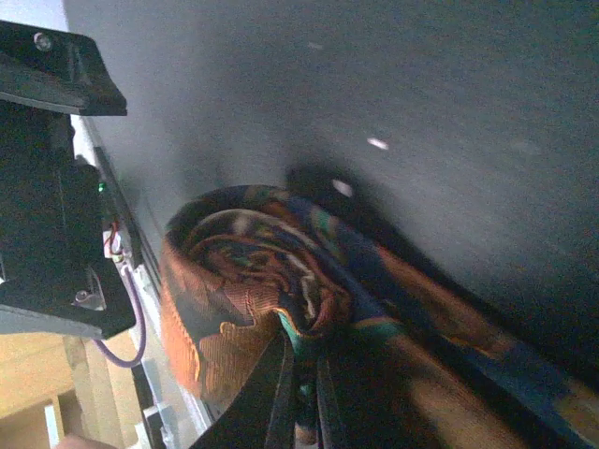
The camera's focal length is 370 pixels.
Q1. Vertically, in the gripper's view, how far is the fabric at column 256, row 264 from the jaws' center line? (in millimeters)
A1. up by 19

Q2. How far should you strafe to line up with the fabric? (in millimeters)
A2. left by 13

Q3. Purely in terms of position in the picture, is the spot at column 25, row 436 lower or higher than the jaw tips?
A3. lower

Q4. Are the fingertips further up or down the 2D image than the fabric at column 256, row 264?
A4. down

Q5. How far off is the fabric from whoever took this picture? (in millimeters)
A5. 98

